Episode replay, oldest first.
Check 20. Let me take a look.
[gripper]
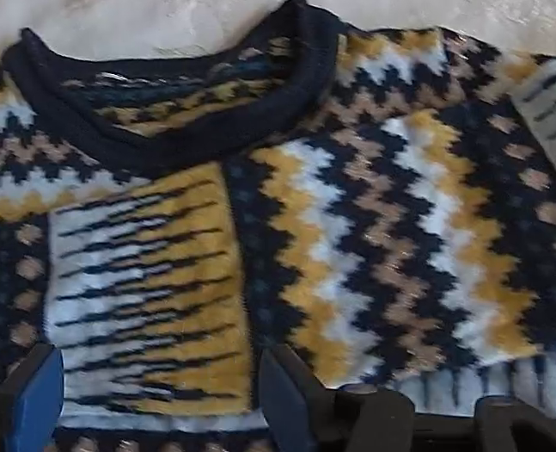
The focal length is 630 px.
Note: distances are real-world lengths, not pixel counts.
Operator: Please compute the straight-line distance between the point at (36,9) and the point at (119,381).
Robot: 27.1 cm
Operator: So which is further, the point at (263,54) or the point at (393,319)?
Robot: The point at (263,54)
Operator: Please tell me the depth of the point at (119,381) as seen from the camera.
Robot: 24.8 cm
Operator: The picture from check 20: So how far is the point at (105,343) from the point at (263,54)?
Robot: 17.5 cm
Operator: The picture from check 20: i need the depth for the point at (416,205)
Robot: 27.4 cm
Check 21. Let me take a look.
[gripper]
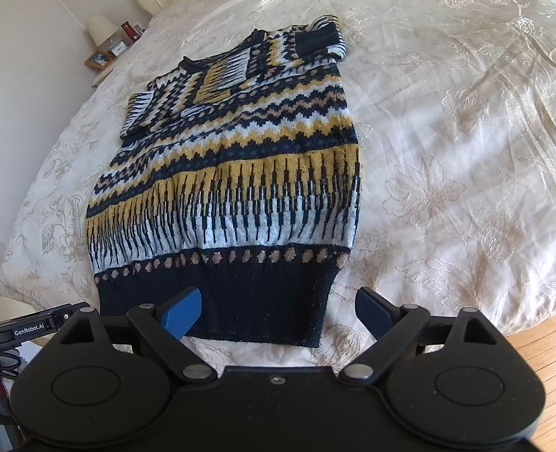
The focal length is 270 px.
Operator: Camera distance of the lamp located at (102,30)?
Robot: 126.5 cm
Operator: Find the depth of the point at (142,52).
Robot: 79.1 cm
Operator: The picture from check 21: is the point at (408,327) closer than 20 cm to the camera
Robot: Yes
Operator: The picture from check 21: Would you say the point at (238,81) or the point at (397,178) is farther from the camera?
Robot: The point at (238,81)
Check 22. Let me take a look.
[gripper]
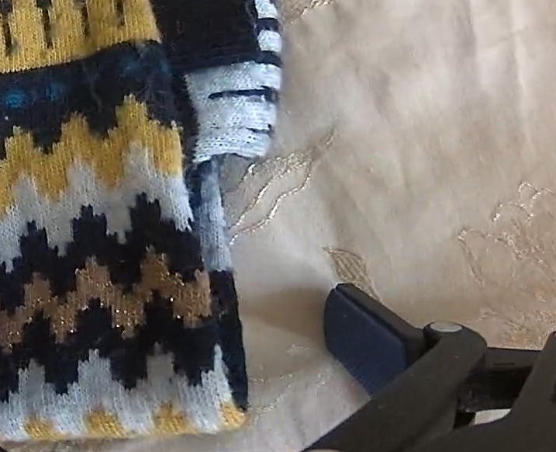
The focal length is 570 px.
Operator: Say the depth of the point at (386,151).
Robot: 15.7 cm
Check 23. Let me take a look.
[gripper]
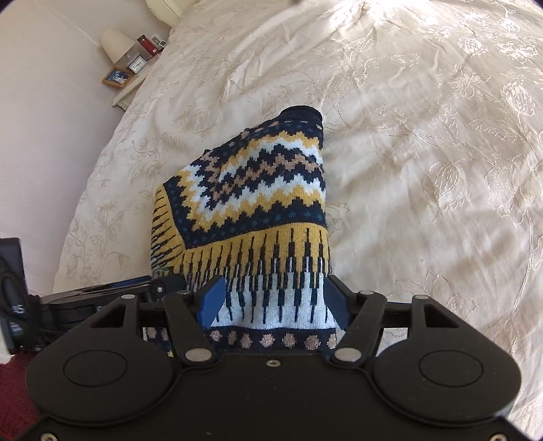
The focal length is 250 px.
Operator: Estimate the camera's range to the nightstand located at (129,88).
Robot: 128.7 cm
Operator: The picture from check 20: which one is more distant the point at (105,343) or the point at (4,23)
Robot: The point at (4,23)
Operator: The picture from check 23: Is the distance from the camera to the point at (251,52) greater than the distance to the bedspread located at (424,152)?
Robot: Yes
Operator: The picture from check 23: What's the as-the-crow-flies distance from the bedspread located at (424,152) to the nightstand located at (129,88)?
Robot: 173.1 cm
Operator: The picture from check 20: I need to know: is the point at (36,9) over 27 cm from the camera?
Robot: Yes
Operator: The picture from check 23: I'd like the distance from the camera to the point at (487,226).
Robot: 16.2 cm
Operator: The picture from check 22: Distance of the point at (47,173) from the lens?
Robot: 14.2 cm
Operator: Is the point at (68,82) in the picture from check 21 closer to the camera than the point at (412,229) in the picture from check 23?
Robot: No
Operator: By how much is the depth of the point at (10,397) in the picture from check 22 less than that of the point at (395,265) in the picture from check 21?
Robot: 7.2 cm
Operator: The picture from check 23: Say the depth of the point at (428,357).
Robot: 4.8 cm
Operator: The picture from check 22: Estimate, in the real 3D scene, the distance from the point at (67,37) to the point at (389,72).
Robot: 9.3 cm
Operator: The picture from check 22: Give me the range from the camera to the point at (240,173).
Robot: 15.6 cm
